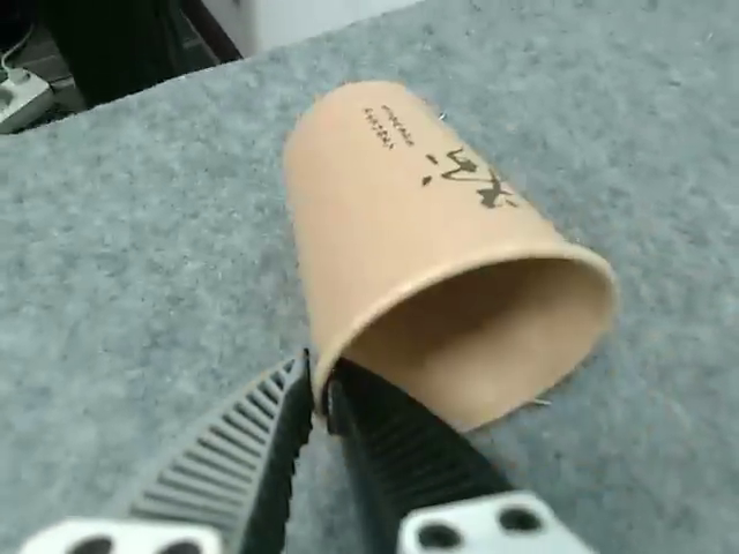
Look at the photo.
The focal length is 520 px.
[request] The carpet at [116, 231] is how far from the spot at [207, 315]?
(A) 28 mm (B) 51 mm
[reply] (B)
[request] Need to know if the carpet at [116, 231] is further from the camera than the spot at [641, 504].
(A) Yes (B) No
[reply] (A)
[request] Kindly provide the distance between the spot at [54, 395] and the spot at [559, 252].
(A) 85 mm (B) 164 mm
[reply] (B)
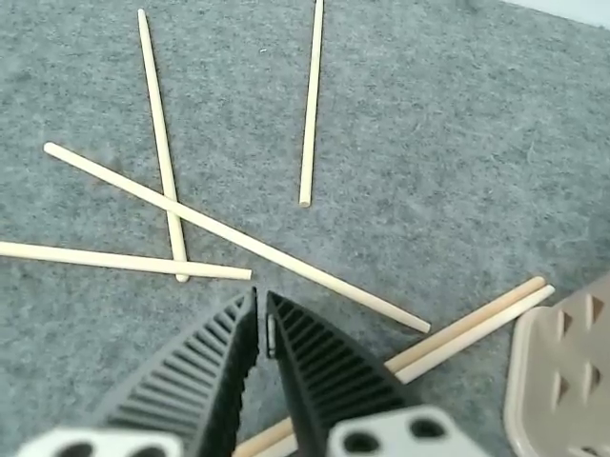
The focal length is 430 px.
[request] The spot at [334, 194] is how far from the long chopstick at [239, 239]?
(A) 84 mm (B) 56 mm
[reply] (B)
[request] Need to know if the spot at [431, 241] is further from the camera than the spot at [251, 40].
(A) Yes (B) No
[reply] (B)
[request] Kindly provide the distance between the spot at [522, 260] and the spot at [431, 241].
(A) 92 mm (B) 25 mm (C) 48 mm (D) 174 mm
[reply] (C)
